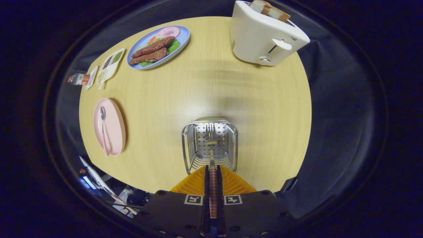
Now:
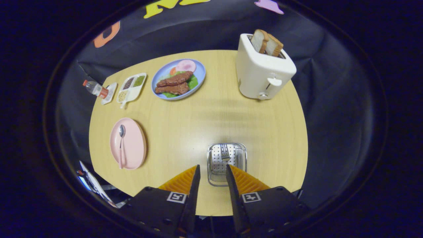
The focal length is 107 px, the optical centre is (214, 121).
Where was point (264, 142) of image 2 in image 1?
[262, 117]
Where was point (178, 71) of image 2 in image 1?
[158, 38]
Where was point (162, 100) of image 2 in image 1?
[138, 72]
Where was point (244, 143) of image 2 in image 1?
[236, 117]
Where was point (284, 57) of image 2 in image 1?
[292, 25]
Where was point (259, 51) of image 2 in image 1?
[260, 12]
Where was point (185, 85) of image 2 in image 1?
[163, 50]
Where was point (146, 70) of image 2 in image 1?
[126, 45]
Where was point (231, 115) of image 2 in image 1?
[221, 81]
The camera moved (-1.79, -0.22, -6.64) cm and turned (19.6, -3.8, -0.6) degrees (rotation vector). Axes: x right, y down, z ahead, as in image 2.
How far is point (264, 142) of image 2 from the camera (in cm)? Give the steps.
Same point in image 1: (262, 117)
Lens distortion: too large to triangulate
Depth by eye ≈ 29.2 cm
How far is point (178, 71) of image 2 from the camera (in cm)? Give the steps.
Same point in image 1: (158, 38)
Lens distortion: too large to triangulate
Depth by eye ≈ 35.7 cm
